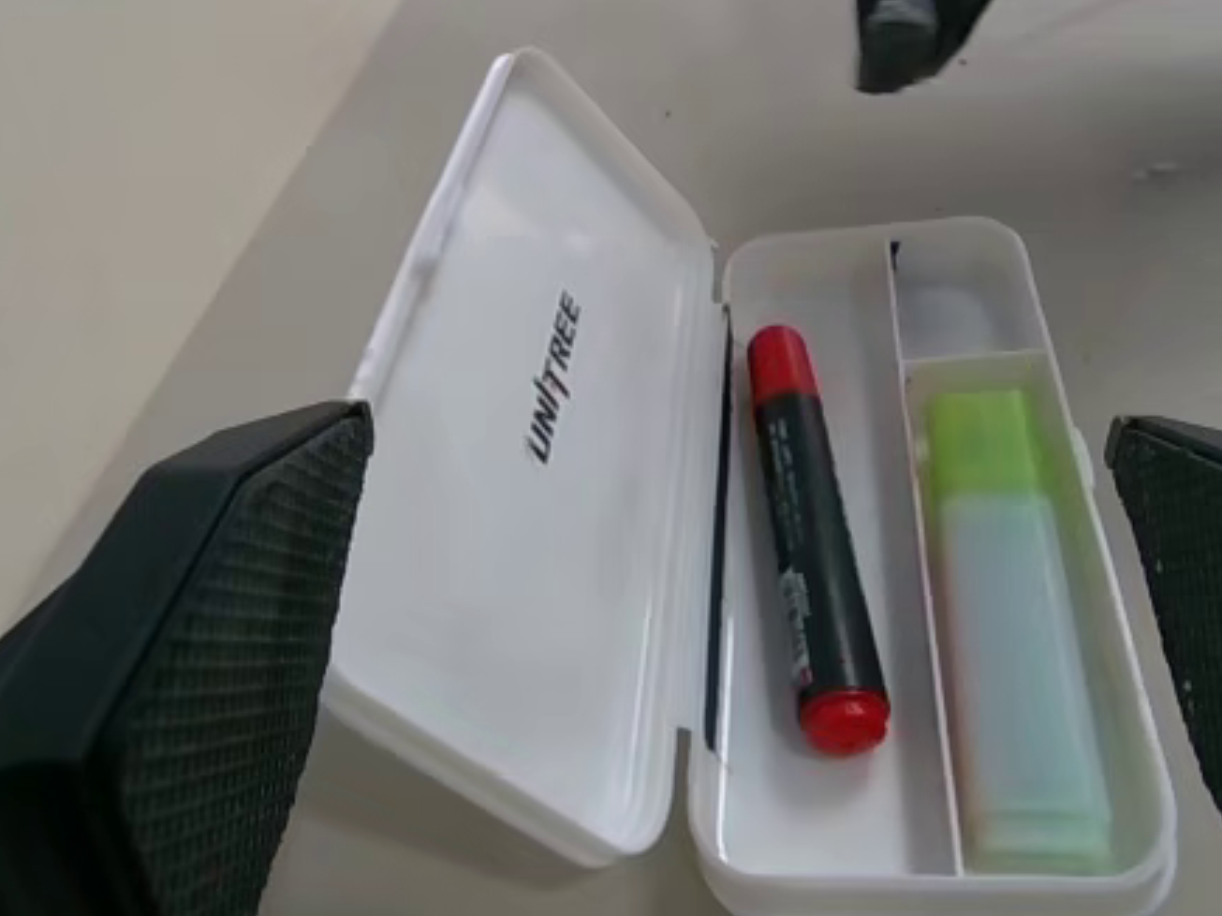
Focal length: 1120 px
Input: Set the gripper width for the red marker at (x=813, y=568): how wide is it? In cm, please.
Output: 1.7cm
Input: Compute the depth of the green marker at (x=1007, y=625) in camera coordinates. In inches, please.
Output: 9.2in
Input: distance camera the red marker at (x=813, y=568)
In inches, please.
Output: 9.3in
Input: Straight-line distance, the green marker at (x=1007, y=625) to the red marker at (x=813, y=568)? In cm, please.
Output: 4.2cm
